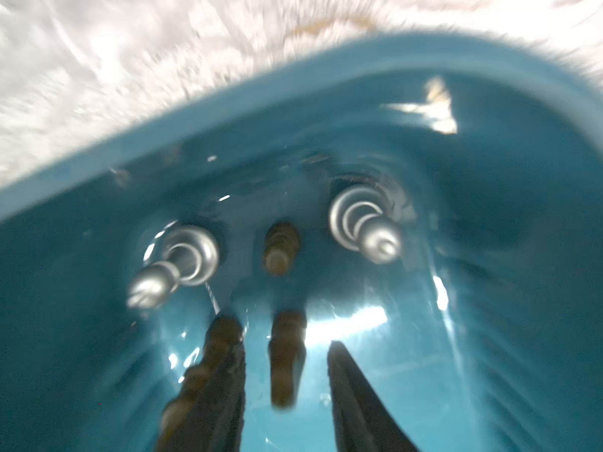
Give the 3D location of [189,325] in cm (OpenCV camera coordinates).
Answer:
(-5.4, 4.4, 12.0)

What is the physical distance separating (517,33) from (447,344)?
11.8cm

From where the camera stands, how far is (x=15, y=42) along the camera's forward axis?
9.8cm

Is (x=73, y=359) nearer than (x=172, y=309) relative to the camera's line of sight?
Yes

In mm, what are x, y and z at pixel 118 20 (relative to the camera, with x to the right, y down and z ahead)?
(-75, -79, 96)

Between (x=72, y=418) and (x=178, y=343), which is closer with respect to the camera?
(x=72, y=418)

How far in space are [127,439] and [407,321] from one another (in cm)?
12.4

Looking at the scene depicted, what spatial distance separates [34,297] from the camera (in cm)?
7.3

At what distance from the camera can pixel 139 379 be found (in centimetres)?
11.1

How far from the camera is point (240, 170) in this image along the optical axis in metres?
0.102

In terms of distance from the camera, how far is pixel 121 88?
10.1 cm

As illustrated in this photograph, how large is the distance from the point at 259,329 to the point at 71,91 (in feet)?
0.424

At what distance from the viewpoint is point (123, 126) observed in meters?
0.105

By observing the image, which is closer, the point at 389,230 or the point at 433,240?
the point at 389,230

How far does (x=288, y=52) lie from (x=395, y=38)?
41 mm

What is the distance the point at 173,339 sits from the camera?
0.399ft

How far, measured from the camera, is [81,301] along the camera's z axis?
9.1 centimetres

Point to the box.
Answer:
(205, 105)
